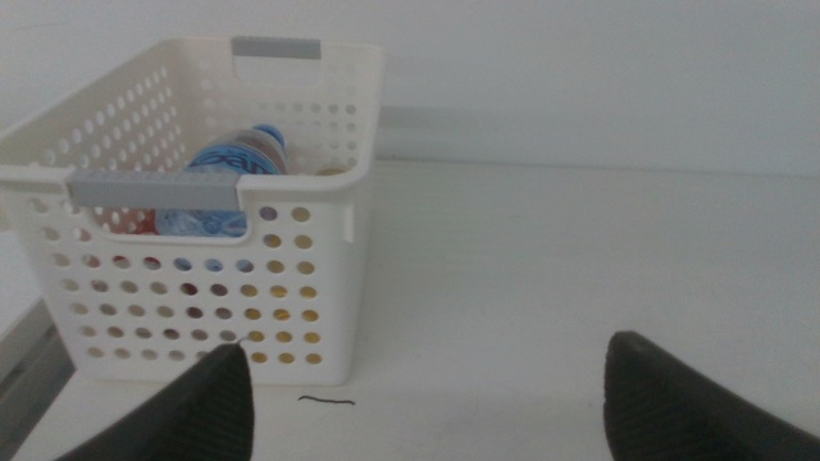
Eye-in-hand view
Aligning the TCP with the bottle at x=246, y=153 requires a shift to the left.
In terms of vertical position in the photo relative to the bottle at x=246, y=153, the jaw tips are further down.
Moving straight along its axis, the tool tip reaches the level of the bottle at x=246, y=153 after 10.0 inches.
